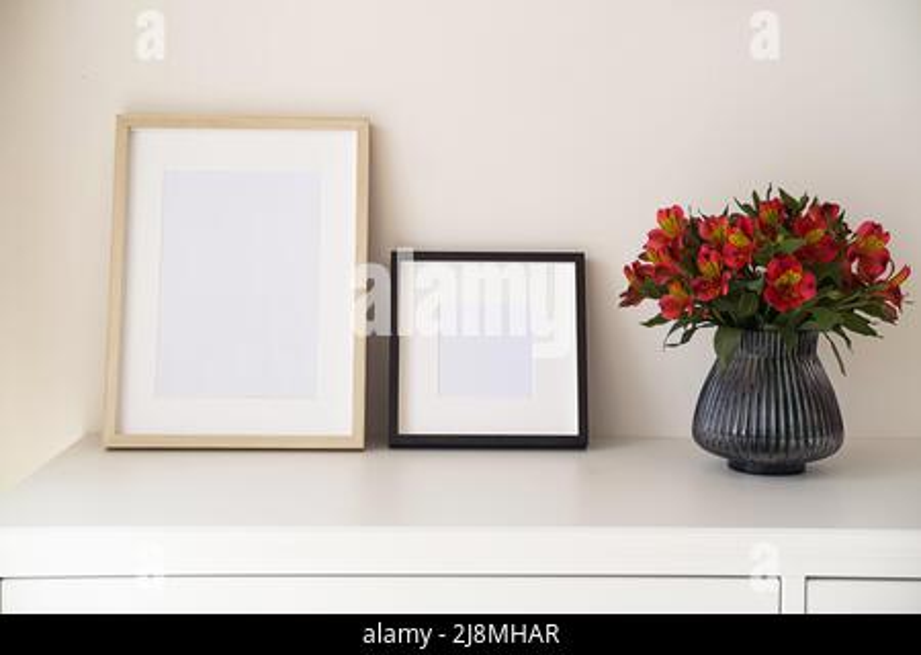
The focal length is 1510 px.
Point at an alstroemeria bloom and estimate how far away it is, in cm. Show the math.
Position in the image: (786, 283)
Edges: (784, 254), (791, 310)
Size in the image = √((791 − 784)² + (310 − 254)²) = 56 px
Actual size ≈ 6.4 cm
Depth = focal length × actual size ÷ size in the image = 1510 × 6.4 ÷ 56 = 172.6 cm
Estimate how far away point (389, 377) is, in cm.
197.8
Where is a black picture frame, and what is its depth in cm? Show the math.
Position in the image: (490, 437)
Edges: (486, 252), (494, 447)
Size in the image = √((494 − 486)² + (447 − 252)²) = 195 px
Actual size ≈ 25.3 cm
Depth = focal length × actual size ÷ size in the image = 1510 × 25.3 ÷ 195 = 195.9 cm
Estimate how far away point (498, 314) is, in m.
1.99
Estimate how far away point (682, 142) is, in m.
2.02
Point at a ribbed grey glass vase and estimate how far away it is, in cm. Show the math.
Position in the image: (770, 406)
Edges: (700, 445), (825, 375)
Size in the image = √((825 − 700)² + (445 − 375)²) = 143 px
Actual size ≈ 17.2 cm
Depth = focal length × actual size ÷ size in the image = 1510 × 17.2 ÷ 143 = 181.6 cm
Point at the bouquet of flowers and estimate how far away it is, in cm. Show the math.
Position in the image: (766, 273)
Edges: (625, 271), (909, 273)
Size in the image = √((909 − 625)² + (273 − 271)²) = 284 px
Actual size ≈ 33.8 cm
Depth = focal length × actual size ÷ size in the image = 1510 × 33.8 ÷ 284 = 179.7 cm
